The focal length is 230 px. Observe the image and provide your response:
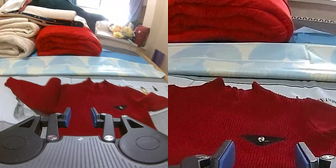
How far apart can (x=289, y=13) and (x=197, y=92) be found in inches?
21.81

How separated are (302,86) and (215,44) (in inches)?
16.86

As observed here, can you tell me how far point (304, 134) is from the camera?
0.452 m

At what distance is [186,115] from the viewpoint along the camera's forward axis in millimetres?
516

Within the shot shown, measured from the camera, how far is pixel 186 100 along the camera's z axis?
56.0 cm

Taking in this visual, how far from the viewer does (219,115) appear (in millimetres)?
522

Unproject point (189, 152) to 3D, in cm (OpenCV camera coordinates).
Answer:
(-11.7, 12.6, 40.7)

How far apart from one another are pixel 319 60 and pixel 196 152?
564 millimetres

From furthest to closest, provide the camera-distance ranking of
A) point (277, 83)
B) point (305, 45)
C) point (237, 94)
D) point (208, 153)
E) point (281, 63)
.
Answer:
point (305, 45) > point (281, 63) > point (277, 83) > point (237, 94) > point (208, 153)

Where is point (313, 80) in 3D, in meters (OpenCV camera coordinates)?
(0.185, -0.012, 0.683)

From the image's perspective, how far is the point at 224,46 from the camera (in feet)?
2.938

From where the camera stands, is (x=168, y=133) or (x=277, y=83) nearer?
(x=168, y=133)

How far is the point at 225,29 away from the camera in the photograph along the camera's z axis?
0.921m

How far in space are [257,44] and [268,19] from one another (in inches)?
4.29

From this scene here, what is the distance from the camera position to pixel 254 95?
0.580 meters

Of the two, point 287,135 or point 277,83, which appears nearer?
point 287,135

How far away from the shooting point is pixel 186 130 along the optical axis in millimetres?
471

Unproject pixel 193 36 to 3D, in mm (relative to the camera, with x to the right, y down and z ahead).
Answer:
(-249, -201, 947)

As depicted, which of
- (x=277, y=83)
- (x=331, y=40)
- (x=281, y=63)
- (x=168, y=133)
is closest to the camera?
(x=168, y=133)

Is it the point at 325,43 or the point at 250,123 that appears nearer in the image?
the point at 250,123

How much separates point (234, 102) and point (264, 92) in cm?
8.0

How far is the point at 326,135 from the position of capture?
42.7 centimetres

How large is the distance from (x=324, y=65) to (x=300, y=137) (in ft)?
1.298
